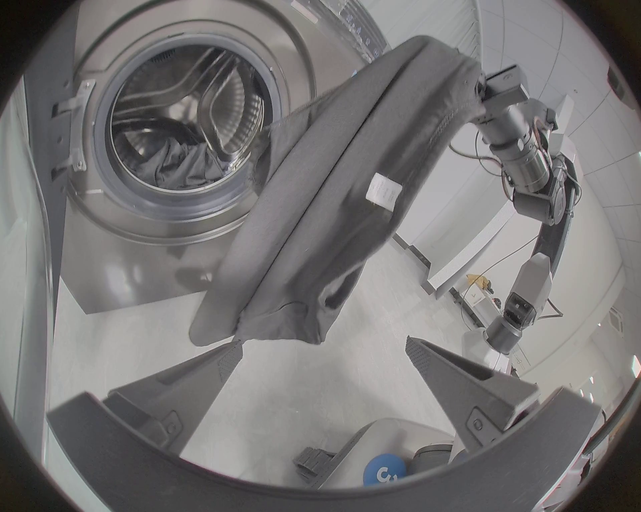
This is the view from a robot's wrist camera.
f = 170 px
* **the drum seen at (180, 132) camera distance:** 0.34 metres
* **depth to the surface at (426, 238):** 2.26 metres
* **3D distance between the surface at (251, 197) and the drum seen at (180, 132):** 0.32 metres
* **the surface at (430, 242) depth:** 2.24 metres
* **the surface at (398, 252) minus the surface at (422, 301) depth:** 0.67 metres
